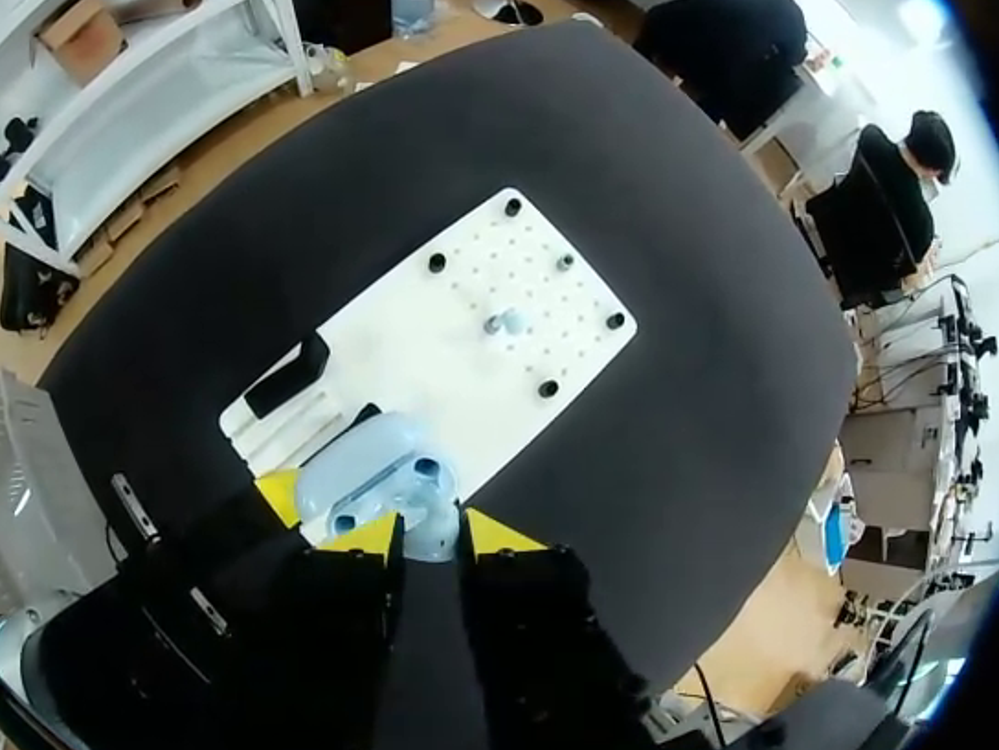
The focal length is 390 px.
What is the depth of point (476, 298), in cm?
28.0
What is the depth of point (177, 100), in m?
0.917
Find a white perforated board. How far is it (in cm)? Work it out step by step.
Pixel: (415, 352)
Endpoints: (359, 296), (504, 464)
Apparent size = sqrt((504 - 359)^2 + (464 - 296)^2) = 222 px
Actual size ≈ 15.8 cm
Distance = focal length * actual size / apparent size = 390 * 15.8 / 222 = 27.8 cm
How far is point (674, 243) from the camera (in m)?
0.313
